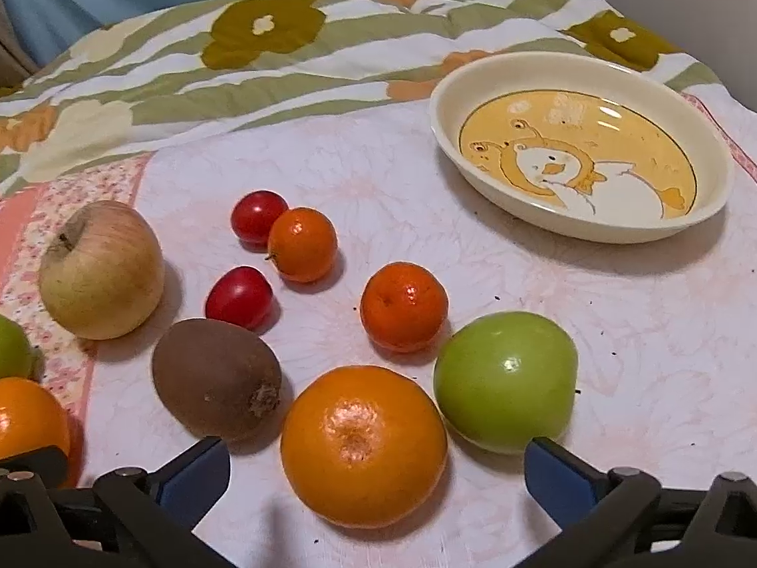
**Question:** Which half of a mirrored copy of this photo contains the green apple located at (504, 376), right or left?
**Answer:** left

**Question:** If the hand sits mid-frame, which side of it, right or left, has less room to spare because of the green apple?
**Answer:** right

